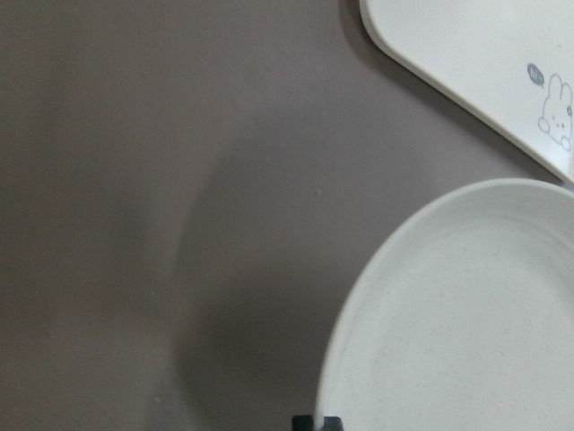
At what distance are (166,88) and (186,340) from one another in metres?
0.117

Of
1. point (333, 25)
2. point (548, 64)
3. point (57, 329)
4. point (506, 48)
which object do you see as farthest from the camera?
point (548, 64)

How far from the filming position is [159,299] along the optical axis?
0.187m

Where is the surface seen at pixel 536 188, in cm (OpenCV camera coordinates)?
(11.0, -1.3, 18.4)

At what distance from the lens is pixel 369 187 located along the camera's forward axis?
0.837ft

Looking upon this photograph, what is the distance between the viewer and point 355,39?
0.253 m

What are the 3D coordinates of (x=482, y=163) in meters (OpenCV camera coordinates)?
(0.147, -0.041, 0.314)

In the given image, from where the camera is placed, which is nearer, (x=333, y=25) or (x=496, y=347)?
(x=496, y=347)

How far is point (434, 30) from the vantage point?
0.930ft

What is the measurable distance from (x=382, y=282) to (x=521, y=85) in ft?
0.838

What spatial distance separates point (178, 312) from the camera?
192 millimetres

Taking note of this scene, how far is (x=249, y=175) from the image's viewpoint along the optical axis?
8.37 inches

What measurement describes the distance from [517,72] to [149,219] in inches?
12.19

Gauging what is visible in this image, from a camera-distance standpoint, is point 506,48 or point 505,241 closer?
point 505,241

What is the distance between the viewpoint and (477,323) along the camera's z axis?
0.195 meters

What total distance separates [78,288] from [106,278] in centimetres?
1.1

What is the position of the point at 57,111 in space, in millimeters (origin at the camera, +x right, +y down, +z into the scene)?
(-93, -43, 168)

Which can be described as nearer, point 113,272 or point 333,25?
point 113,272

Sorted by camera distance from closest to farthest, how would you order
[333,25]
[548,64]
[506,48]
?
[333,25] < [506,48] < [548,64]

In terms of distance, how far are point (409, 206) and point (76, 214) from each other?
7.71 inches

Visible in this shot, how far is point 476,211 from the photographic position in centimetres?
18.6

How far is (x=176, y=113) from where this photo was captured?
19.3 centimetres

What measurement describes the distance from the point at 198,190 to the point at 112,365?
0.279ft
